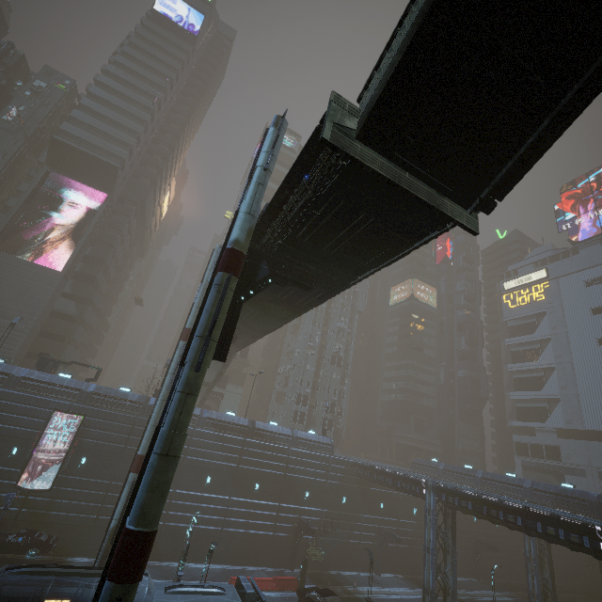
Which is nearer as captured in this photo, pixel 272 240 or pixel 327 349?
pixel 272 240

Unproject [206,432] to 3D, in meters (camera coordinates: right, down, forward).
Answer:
(-10.65, 14.78, 33.91)

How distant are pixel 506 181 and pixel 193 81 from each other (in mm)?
77618

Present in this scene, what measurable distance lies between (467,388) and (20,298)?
8199cm

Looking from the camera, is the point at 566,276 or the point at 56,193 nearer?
the point at 56,193

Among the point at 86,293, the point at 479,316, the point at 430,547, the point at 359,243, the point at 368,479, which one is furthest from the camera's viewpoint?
the point at 479,316

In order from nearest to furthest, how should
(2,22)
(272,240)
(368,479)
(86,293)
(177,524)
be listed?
(272,240) < (177,524) < (368,479) < (86,293) < (2,22)

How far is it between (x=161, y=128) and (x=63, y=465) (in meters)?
58.4

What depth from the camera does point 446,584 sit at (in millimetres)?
27672

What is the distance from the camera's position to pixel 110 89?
4997 cm

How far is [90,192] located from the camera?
61.8 meters

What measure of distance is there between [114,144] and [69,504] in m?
48.5

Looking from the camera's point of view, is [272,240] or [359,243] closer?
[359,243]

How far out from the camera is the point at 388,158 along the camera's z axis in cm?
811

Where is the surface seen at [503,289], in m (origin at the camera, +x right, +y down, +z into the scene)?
(49.62, -2.88, 73.69)

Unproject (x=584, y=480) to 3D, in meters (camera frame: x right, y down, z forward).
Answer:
(46.61, 29.45, 49.47)

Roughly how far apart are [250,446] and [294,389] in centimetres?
2067

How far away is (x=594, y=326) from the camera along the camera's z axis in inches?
2181

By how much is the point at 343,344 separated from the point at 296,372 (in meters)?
11.9

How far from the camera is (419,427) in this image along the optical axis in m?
65.6

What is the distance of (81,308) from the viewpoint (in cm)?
4409

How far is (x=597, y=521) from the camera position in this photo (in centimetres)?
2041

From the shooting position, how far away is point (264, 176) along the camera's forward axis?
1335 cm
